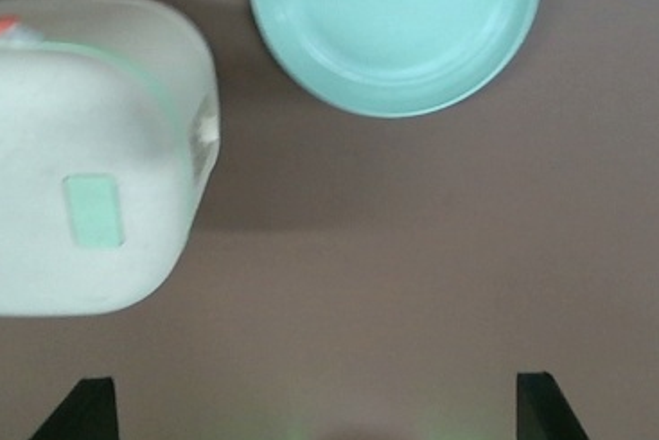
**What's the actual width across the button? Give it in centimeters. Round it. Just the number.**
3

**distance from camera to the button? Give it in centimeters. Round it. Just the number.**
37

